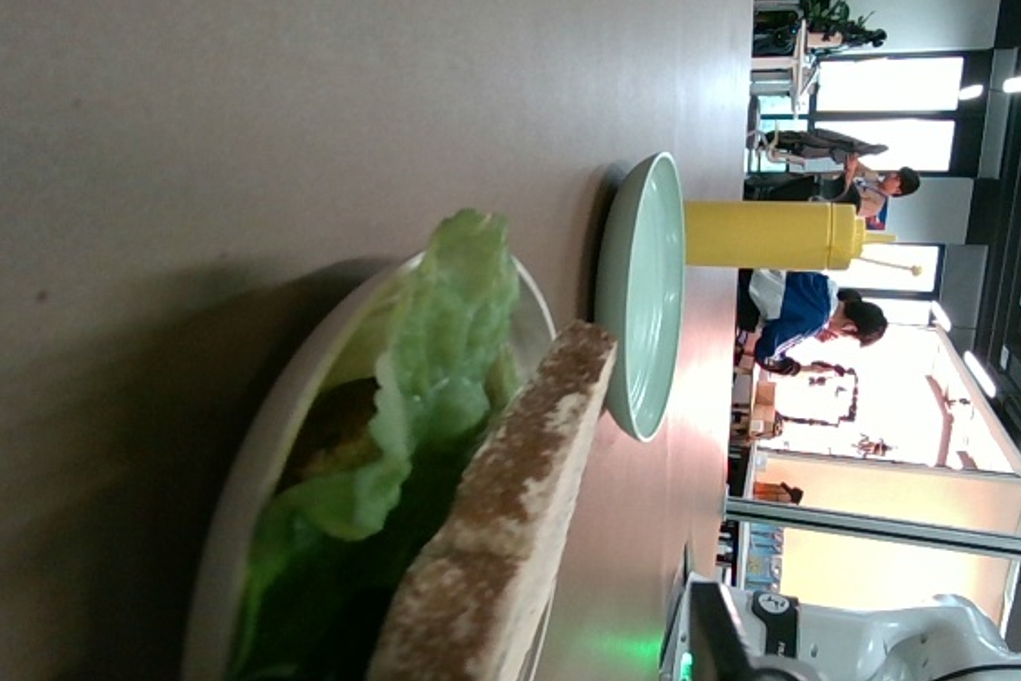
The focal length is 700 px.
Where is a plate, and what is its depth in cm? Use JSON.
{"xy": [648, 261], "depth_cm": 55.3}
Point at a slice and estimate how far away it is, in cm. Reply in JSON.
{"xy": [473, 596], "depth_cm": 10.6}
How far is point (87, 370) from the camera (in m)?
0.126
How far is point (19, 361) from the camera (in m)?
0.115
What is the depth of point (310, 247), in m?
0.181
